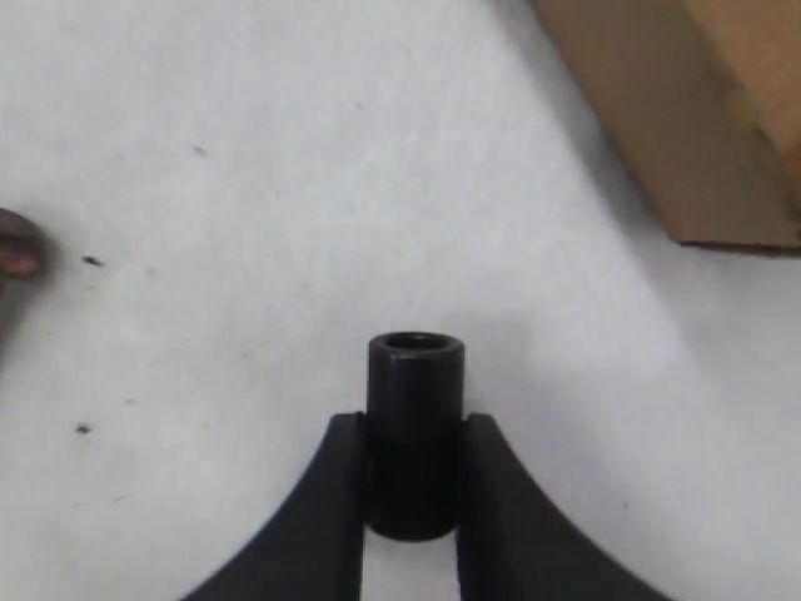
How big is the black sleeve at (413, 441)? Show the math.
Real size ~ 3.7 cm
Opposite edges: (412, 540), (416, 332)
Size in the image = sqrt((416 - 412)**2 + (540 - 332)**2) = 208 px
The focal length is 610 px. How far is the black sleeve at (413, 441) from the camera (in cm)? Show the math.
Distance = focal length * real size / size in the image = 610 * 3.7 / 208 = 10.9 cm
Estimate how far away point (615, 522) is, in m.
0.163
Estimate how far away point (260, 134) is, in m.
0.150
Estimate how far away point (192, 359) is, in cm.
16.0
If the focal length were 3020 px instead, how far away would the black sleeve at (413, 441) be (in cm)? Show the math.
Distance = focal length * real size / size in the image = 3020 * 3.7 / 208 = 53.7 cm
